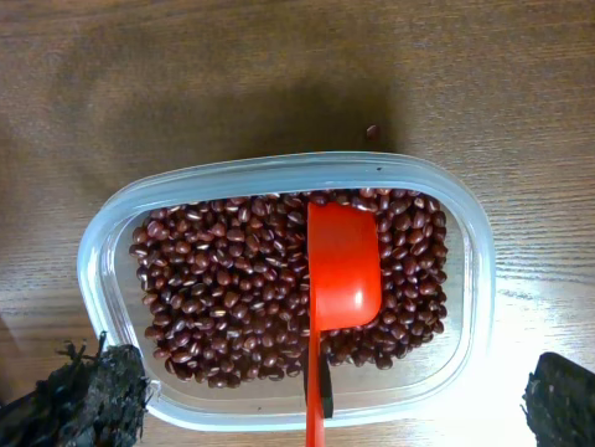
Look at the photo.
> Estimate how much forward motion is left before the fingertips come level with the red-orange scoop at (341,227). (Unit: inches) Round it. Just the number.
3
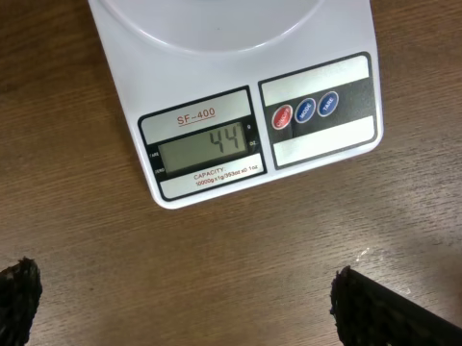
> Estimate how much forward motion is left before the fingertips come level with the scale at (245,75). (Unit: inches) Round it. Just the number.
5
